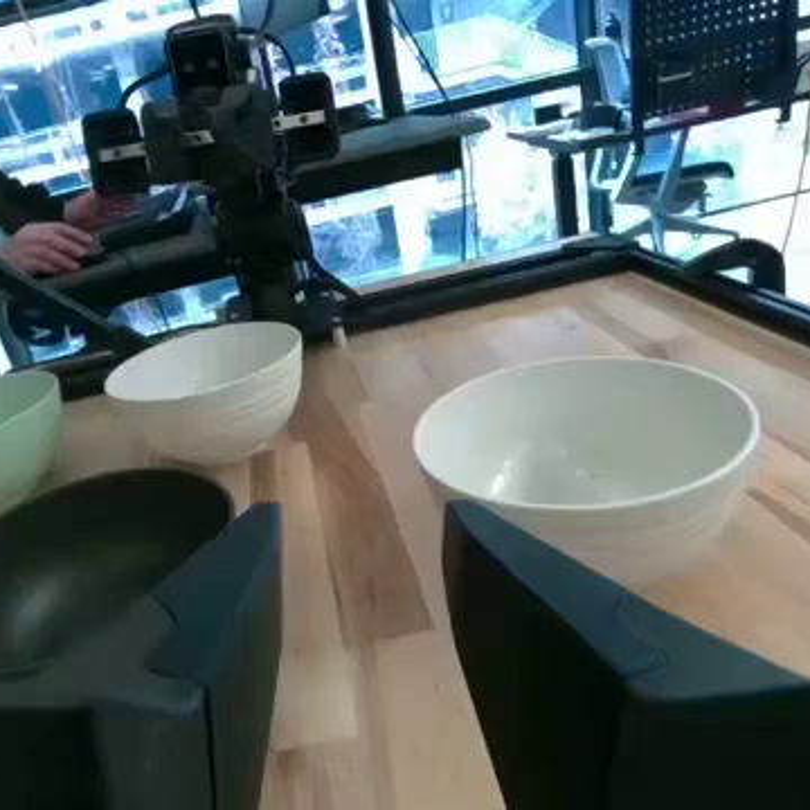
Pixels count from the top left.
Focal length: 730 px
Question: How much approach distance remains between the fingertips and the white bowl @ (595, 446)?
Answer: 27.5 centimeters more.

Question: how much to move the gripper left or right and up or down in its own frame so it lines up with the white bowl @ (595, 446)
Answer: Move 15.2 centimeters to the right and 10.5 centimeters down.

